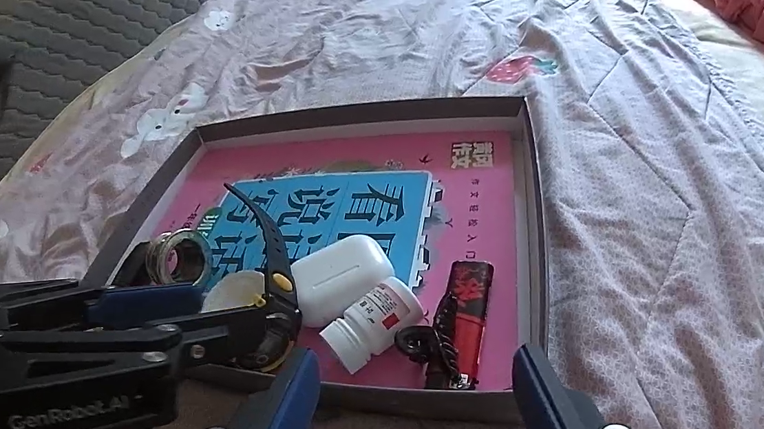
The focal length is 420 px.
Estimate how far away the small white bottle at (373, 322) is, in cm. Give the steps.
Physical span ~ 4.6 cm
Endpoints: (335, 353), (412, 293)
Span in pixels = sqrt((412 - 335)**2 + (353 - 293)**2) = 98 px
Depth = focal length * physical span / span in pixels = 420 * 4.6 / 98 = 19.7 cm
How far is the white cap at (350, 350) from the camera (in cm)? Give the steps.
Physical span ~ 2.5 cm
Endpoints: (330, 324), (363, 366)
Span in pixels = sqrt((363 - 330)**2 + (366 - 324)**2) = 53 px
Depth = focal length * physical span / span in pixels = 420 * 2.5 / 53 = 19.8 cm
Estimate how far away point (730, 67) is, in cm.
39.5
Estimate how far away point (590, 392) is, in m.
0.17
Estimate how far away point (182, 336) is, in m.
0.12
